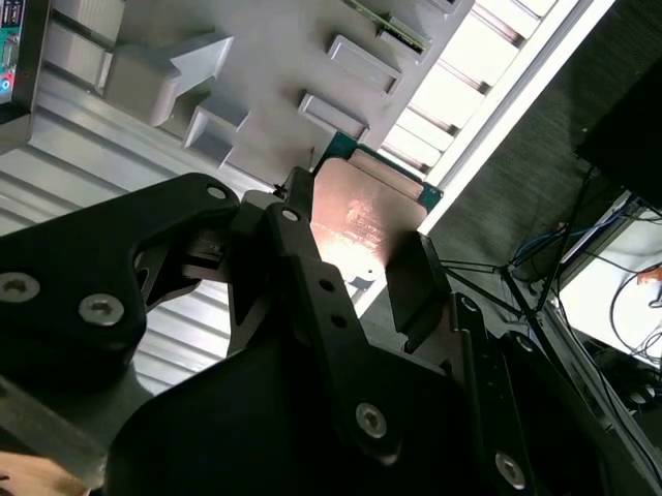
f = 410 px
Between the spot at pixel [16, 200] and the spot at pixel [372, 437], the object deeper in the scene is the spot at pixel [16, 200].
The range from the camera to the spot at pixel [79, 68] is 325 mm.
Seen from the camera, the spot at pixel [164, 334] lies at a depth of 476 mm.
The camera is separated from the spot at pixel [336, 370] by 67 mm.
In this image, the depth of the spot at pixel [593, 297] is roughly 1321 mm.
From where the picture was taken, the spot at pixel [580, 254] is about 1238 mm away.
